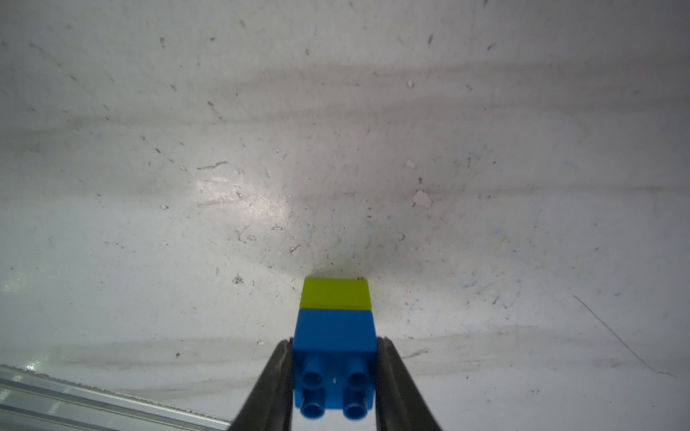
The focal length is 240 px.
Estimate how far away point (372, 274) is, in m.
0.12
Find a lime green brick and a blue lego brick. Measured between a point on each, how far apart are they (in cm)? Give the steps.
Lime green brick: at (336, 295), depth ≈ 10.8 cm
Blue lego brick: at (334, 357), depth ≈ 8.5 cm
Gap in the image plane ≈ 1.3 cm
Depth gap = 10.8 - 8.5 = 2.3 cm
Total distance = sqrt(gap in the image plane^2 + depth gap^2) = sqrt(1.3^2 + 2.3^2) = 2.6 cm
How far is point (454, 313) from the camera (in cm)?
12.4
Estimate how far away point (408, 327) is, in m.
0.13
